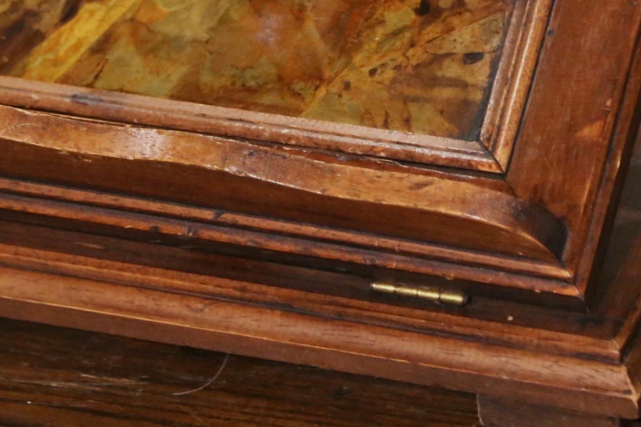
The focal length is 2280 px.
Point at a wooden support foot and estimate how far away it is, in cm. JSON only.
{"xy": [548, 420], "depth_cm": 69.2}
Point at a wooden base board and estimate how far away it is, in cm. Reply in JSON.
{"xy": [338, 308], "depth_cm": 69.6}
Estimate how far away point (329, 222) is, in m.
0.69
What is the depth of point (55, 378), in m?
0.72
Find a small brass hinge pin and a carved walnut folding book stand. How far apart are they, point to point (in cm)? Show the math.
Small brass hinge pin: at (422, 293), depth ~ 68.8 cm
Carved walnut folding book stand: at (239, 30), depth ~ 70.8 cm
Offset in the image plane ~ 9.7 cm
Depth offset = 70.8 - 68.8 = 2.0 cm
Total distance = sqrt(offset in the image plane**2 + depth offset**2) = sqrt(9.7**2 + 2.0**2) = 9.9 cm
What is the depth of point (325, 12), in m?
0.70
